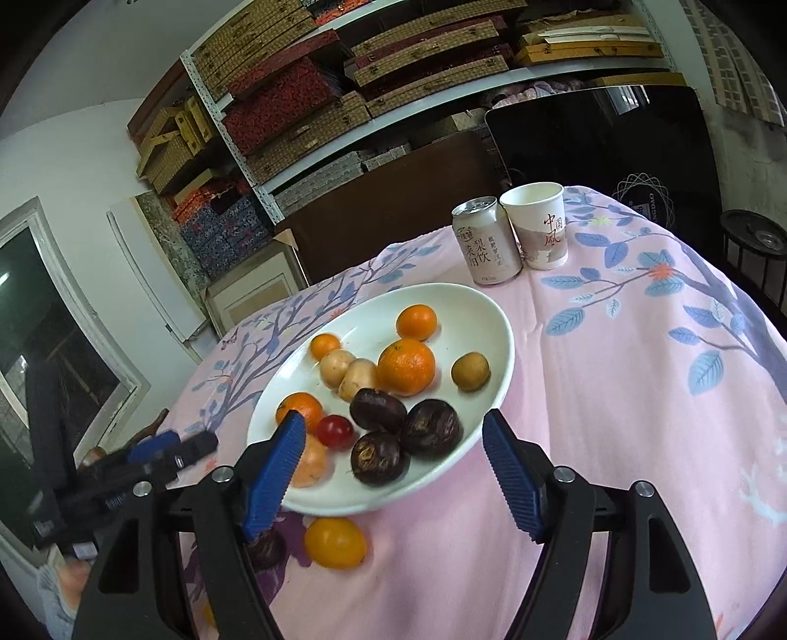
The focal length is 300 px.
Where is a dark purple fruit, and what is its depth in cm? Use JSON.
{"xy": [375, 409], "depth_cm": 19.7}
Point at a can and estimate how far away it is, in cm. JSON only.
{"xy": [482, 227], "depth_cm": 29.0}
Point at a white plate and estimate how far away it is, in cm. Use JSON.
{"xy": [471, 318], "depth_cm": 26.9}
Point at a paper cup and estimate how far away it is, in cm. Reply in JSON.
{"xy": [534, 208], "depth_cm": 25.4}
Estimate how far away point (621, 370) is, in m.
0.164
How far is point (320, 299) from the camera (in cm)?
52.7
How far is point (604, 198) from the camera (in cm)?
34.9
